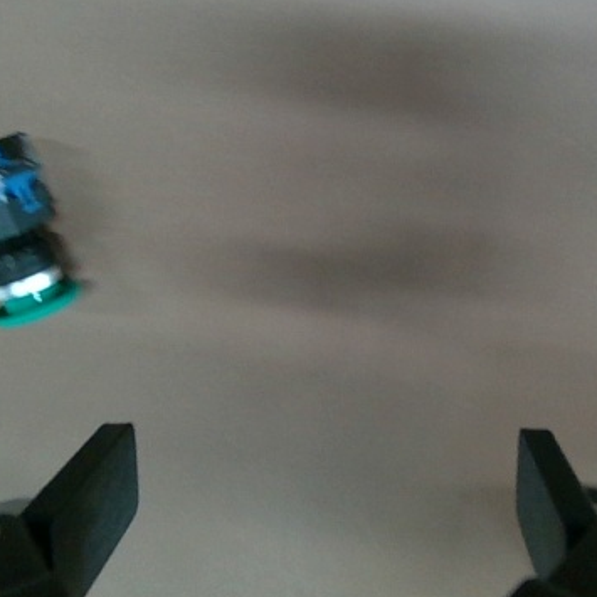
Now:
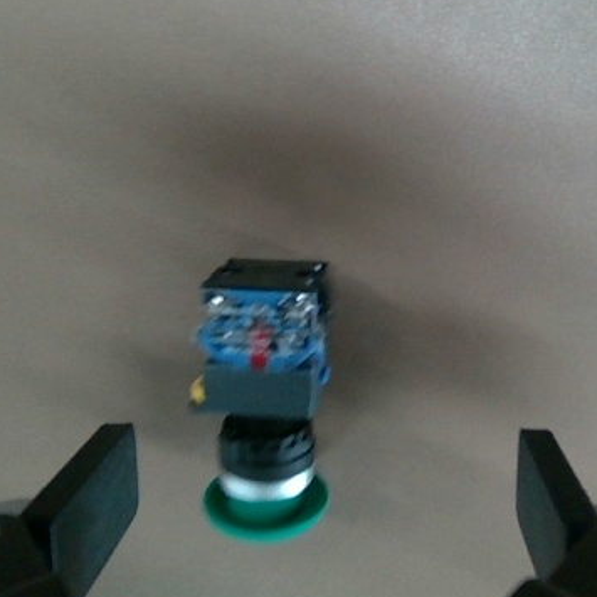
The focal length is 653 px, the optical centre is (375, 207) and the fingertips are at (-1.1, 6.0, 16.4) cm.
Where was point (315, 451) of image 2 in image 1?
[56, 258]
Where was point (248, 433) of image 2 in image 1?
out of view
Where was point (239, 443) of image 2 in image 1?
out of view
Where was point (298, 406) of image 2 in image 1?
[12, 226]
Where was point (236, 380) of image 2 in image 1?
out of view
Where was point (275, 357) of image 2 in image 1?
out of view
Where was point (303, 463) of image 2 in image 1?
[37, 267]
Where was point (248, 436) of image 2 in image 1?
out of view
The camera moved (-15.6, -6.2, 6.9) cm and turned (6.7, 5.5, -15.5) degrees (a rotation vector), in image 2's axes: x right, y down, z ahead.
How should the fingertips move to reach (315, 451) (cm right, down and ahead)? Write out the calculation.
Same point in image 1: (56, 258)
Lens distortion: small
Corrected for the turn = (56, 258) rotated by (-6.7, -5.5, 15.5) degrees = (-41, 238)
Disparity in x = -41 - 315 = -356 px
Pixels from centre = -41 - 375 = -416 px
Depth = (focal length * move right - pixels from centre * move ahead) / disparity = (653 * (-15.6) - (-416) * 6.9) / (-356) = (-10186.8 - (-2870.4)) / (-356) = -7316.4 / (-356) = 20.6 cm
Right of the camera = (x - centre x) * depth / focal length = (315 - 375) * 20.6 / 653 = -1.9 cm
Down from the camera = (y - centre y) * depth / focal length = (451 - 207) * 20.6 / 653 = 7.7 cm
Offset = (right, down, depth) - fingertips = (-1.9, 7.7, 20.6) - (-1.1, 6.0, 16.4) = (-0.8, 1.7, 4.2) cm
Between the fingers? no
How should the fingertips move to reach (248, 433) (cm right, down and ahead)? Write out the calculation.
Same point in image 1: out of view, so can't triangulate
Estimated depth: about 18.7 cm
Right of the camera = (x - centre x) * depth / focal length = (248 - 375) * 18.7 / 653 = -3.6 cm
Down from the camera = (y - centre y) * depth / focal length = (433 - 207) * 18.7 / 653 = 6.5 cm
Offset = (right, down, depth) - fingertips = (-3.6, 6.5, 18.7) - (-1.1, 6.0, 16.4) = (-2.5, 0.5, 2.3) cm
Between the fingers? no
